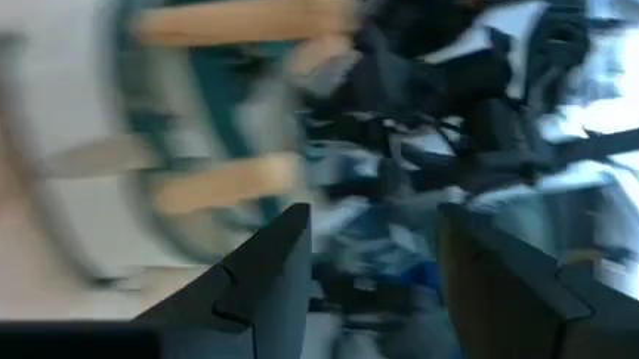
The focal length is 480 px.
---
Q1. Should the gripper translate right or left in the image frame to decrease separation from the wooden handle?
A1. left

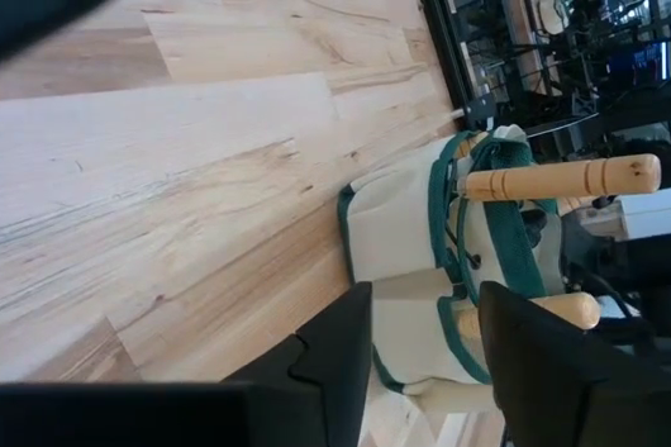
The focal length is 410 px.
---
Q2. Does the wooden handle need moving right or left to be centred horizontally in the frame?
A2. left

